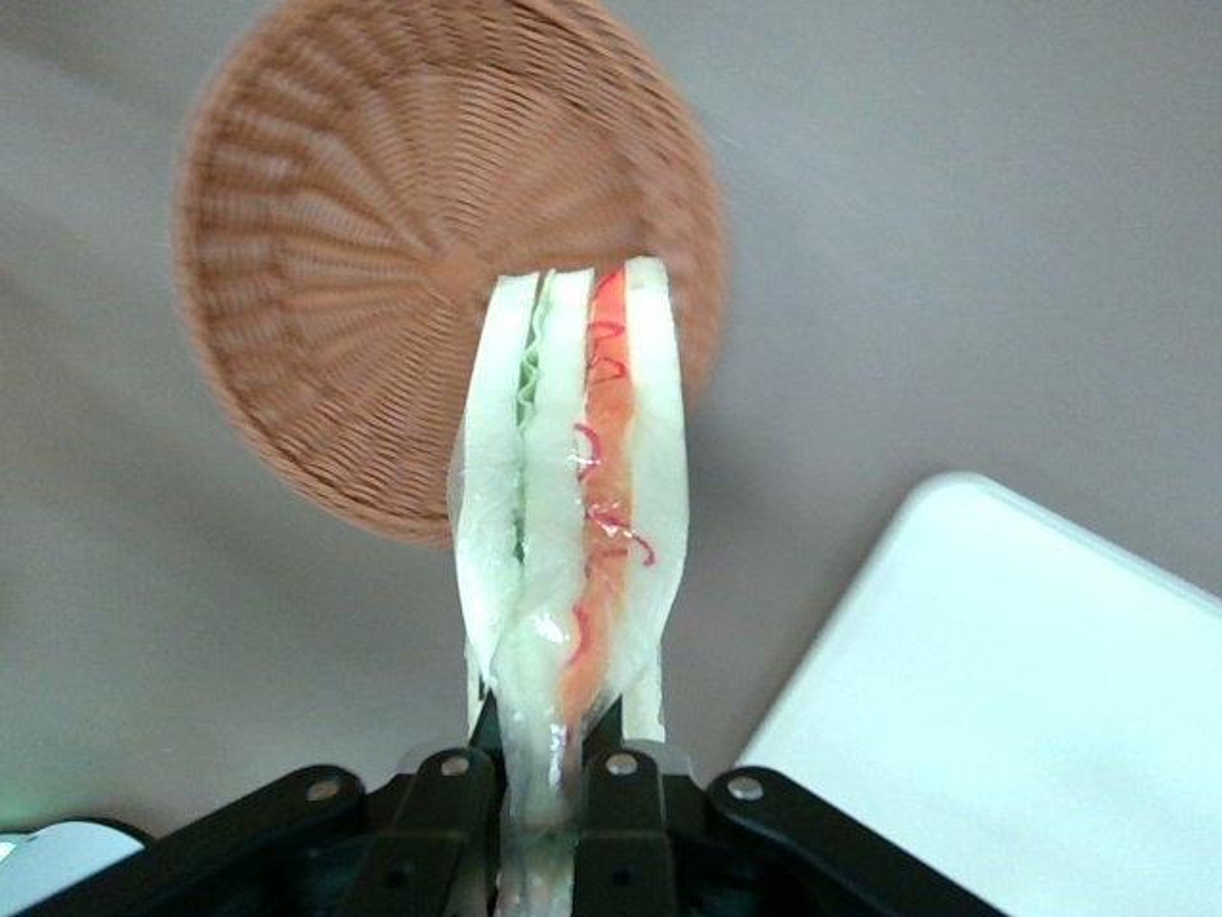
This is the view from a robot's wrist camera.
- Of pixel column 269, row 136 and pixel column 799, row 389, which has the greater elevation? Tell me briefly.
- It's pixel column 269, row 136.
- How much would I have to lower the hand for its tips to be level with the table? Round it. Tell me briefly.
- I'd estimate 11 in.
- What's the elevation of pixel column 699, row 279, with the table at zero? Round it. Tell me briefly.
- Its height is 2 in.
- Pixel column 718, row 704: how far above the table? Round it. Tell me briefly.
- It's 0 in up.
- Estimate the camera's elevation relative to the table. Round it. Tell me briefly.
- It's 17 in up.
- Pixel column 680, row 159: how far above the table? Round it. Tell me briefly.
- It's 2 in up.
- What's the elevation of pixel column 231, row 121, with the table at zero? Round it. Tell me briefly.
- It's 2 in up.
